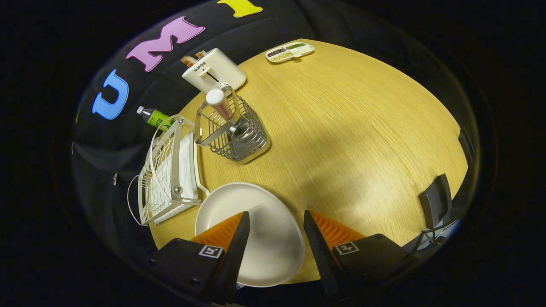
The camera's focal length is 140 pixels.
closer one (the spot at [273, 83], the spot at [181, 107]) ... the spot at [273, 83]
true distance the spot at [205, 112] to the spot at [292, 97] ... 282 mm
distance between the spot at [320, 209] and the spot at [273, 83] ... 304 mm
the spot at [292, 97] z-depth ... 238 mm
